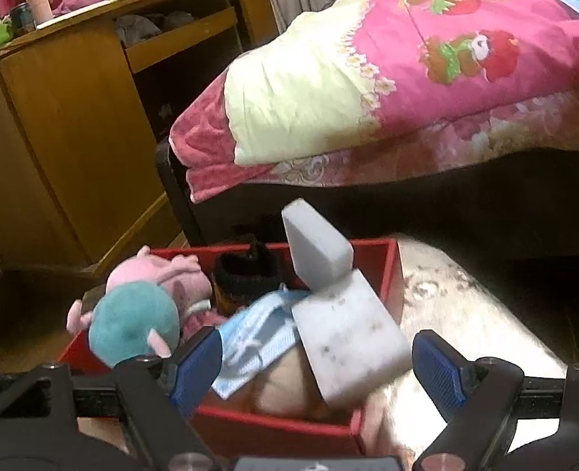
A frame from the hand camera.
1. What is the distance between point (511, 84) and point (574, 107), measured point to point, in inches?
3.3 inches.
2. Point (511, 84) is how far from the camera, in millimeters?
376 millimeters.
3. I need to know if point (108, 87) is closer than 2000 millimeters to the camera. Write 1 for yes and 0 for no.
1
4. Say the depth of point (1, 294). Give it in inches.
40.1 inches.
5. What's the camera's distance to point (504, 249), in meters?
0.499 meters.
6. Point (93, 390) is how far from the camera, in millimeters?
82 millimeters.
